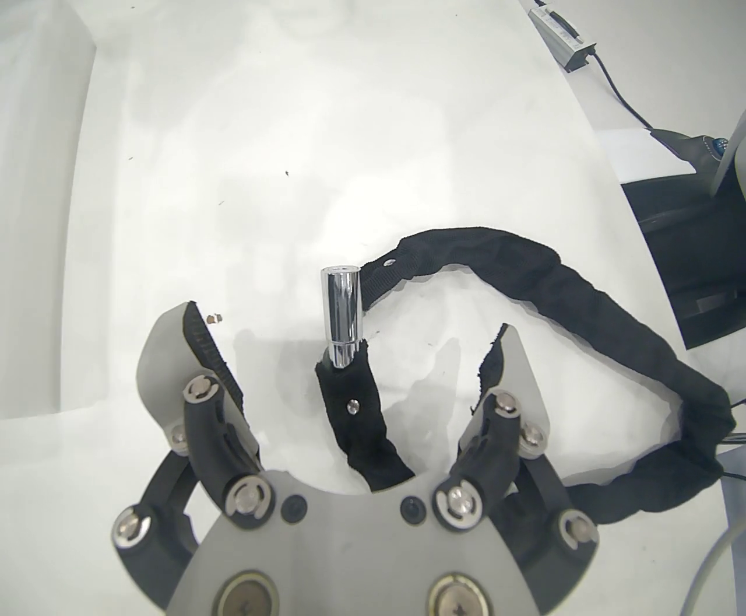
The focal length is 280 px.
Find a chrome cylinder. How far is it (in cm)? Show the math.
Location: (340, 317)
Edge pixels: (340, 265), (346, 366)
Span in pixels = sqrt((346 - 340)^2 + (366 - 265)^2) = 101 px
Real span: about 4.7 cm
Depth = focal length * real span / span in pixels = 280 * 4.7 / 101 = 13.0 cm
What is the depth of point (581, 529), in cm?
6.0
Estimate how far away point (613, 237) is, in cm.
18.0
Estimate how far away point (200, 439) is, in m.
0.072
